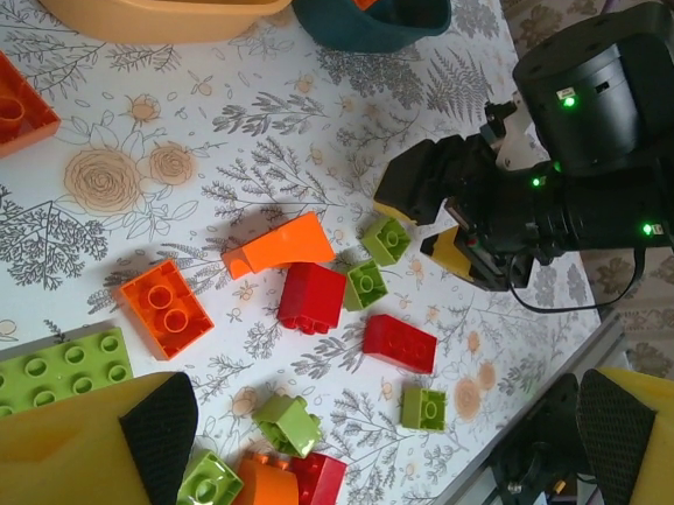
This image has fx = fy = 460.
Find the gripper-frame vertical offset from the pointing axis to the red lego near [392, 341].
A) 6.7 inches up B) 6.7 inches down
B
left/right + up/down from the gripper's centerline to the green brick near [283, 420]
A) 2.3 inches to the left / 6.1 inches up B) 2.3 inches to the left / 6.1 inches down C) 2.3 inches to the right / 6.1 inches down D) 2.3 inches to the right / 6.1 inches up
B
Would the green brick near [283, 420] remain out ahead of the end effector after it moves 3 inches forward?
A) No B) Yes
B
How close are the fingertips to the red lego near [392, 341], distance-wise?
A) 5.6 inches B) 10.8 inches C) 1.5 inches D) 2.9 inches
B
